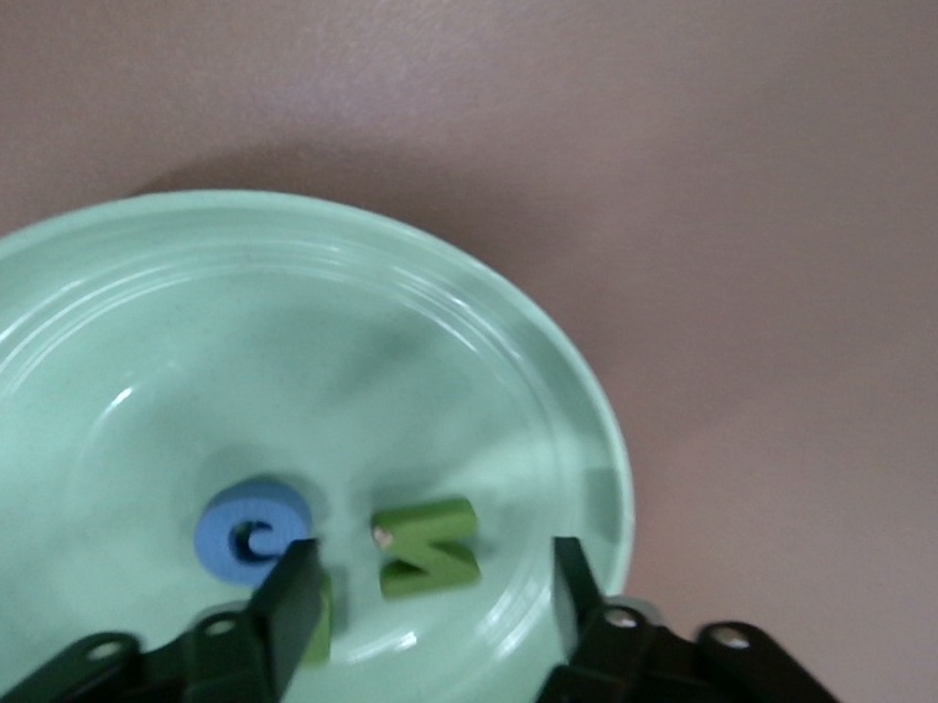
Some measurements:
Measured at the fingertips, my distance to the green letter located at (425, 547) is 0.7 centimetres.
